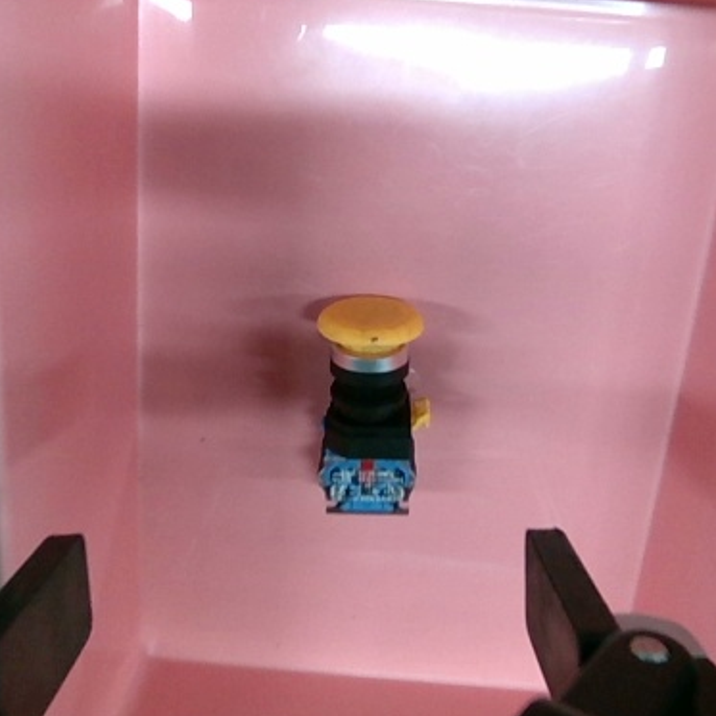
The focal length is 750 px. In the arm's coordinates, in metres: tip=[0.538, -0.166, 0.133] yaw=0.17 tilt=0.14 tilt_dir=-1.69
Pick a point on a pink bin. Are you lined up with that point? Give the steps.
Pink bin: pixel (645, 133)
Going straight down, the gripper lands at: (337, 365)
Error right in the image ≈ 0.114 m
Error up in the image ≈ 0.083 m
Image right, in the arm's axes = (cos(yaw), sin(yaw)) = (cos(0.17), sin(0.17)) = (0.986, 0.169)
Image up, in the arm's axes = (-sin(yaw), cos(yaw)) = (-0.169, 0.986)
Move = error right * image right + error up * image up = 0.114 * (0.986, 0.169) + 0.083 * (-0.169, 0.986) = (0.098, 0.101) m
New position = tip + move = (0.538, -0.166) + (0.098, 0.101) = (0.636, -0.065) m
Length of the move = sqrt(0.098^2 + 0.101^2) = 0.141 m
Lined up (within 0.02 m)? 0.141 >= 0.02, so no
